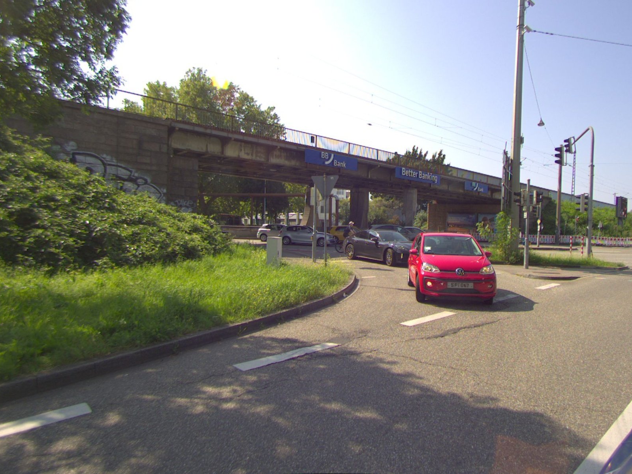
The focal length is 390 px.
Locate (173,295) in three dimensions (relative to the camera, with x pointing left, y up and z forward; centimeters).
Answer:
(215, -85, 605)

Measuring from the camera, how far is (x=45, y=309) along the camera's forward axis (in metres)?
5.81

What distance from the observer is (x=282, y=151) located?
87.2 feet

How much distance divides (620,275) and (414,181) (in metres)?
24.0

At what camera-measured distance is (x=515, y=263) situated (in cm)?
1661

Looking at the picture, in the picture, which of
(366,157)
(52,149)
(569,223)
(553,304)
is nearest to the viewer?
(553,304)

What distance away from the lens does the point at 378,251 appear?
16.7m

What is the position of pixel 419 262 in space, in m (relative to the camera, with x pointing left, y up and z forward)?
(-2.28, -0.53, 8.53)

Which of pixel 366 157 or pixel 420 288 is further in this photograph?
pixel 366 157

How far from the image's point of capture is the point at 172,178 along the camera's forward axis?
21257 mm

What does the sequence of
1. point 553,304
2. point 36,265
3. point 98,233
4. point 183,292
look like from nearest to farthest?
point 183,292, point 553,304, point 36,265, point 98,233

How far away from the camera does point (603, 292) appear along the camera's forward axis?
9.36 meters

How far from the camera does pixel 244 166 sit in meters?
28.5

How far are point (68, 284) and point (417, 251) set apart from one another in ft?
23.2

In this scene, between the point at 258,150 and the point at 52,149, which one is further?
the point at 258,150

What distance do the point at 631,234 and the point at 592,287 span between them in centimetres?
5135

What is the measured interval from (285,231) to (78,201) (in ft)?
57.2

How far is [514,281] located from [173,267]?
369 inches

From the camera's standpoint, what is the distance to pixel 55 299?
6.51 metres

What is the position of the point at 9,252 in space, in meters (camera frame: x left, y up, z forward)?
(6.27, -0.30, 8.34)

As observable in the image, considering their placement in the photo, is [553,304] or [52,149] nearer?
[553,304]

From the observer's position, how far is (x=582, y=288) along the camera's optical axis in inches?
392

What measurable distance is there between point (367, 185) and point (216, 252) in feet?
104
